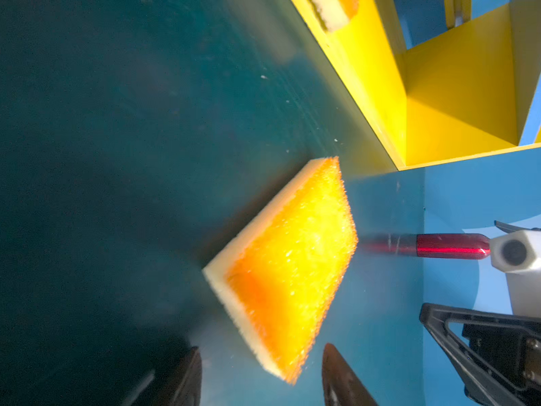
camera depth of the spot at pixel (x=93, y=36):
7 cm
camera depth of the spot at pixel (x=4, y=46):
6 cm
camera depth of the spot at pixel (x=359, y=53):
23 cm
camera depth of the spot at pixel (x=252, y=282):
9 cm
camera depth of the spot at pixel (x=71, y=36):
7 cm
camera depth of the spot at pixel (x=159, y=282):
8 cm
